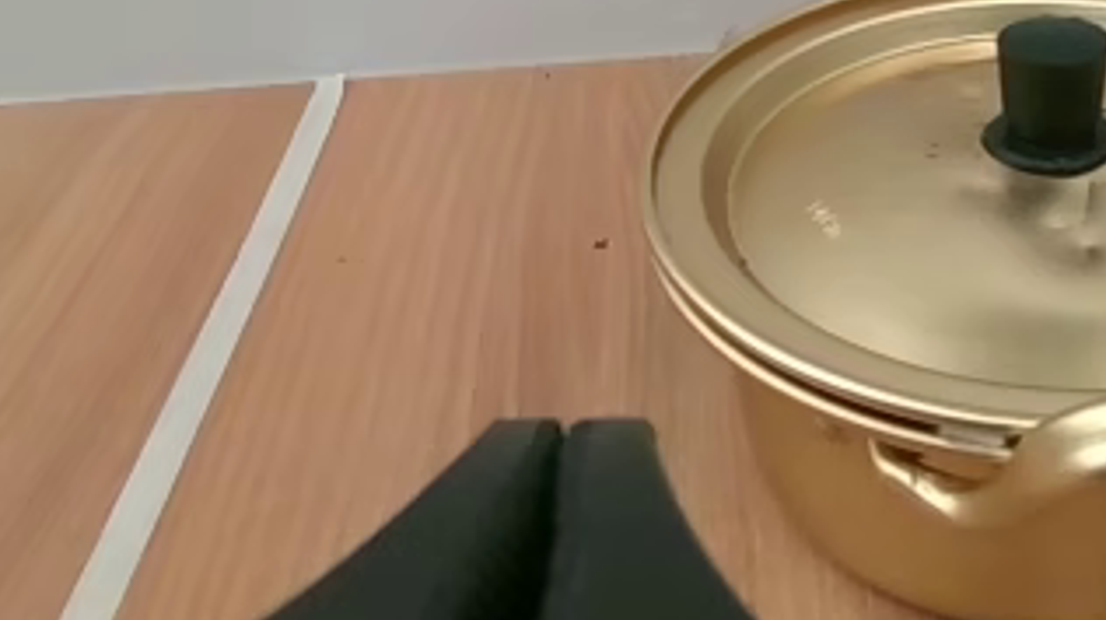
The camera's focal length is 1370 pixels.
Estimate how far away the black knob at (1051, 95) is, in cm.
26.9
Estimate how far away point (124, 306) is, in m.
0.387
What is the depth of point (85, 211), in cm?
43.3
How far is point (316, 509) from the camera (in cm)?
31.3
